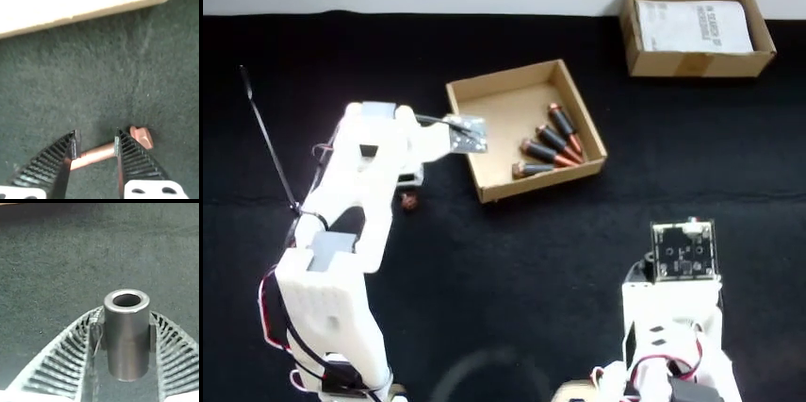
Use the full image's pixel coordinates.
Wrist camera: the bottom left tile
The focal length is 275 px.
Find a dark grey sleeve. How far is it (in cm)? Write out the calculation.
Pixel: (126, 340)
Endpoints: (127, 288), (127, 381)
Size in the image = 381 - 288 = 93 px
Actual size ~ 4.2 cm
Distance = focal length * actual size / size in the image = 275 * 4.2 / 93 = 12.4 cm
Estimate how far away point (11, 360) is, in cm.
22.5
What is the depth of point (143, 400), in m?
0.234
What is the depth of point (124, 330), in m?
0.114
